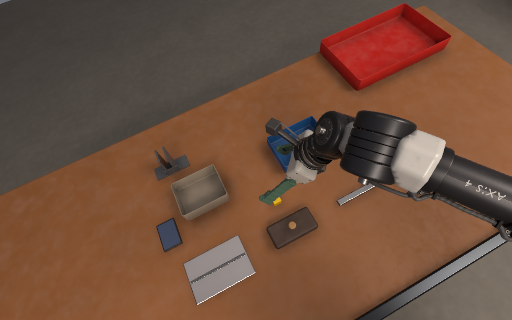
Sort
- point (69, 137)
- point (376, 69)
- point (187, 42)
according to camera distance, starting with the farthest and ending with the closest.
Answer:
point (187, 42), point (69, 137), point (376, 69)

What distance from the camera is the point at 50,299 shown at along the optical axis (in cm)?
77.5

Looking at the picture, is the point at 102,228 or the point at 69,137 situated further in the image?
the point at 69,137

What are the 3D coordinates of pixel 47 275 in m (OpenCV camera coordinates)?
(-0.628, 0.348, 0.808)

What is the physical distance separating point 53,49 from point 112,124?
1.340 m

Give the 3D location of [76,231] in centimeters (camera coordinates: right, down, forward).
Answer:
(-57.9, 23.1, 86.5)

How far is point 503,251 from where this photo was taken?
4.806 ft

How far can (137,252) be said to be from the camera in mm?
813

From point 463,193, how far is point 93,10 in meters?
3.773

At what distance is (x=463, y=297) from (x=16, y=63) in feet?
13.326

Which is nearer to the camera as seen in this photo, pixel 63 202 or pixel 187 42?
pixel 63 202

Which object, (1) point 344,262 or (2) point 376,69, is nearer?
(1) point 344,262

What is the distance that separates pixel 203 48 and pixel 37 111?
1550mm

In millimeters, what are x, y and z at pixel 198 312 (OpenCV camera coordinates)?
(-154, 410, 720)

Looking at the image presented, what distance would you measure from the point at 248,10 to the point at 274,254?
2.624 m

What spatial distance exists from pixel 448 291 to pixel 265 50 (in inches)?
84.70

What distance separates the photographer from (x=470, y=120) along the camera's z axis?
35.71 inches

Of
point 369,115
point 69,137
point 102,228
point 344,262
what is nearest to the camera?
point 369,115

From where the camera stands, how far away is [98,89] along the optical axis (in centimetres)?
238.5

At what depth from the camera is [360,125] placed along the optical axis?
35.2 cm

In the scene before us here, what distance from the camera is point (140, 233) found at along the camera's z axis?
840mm

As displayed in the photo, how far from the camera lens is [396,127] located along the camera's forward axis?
328 mm

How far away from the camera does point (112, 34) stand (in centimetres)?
274.2
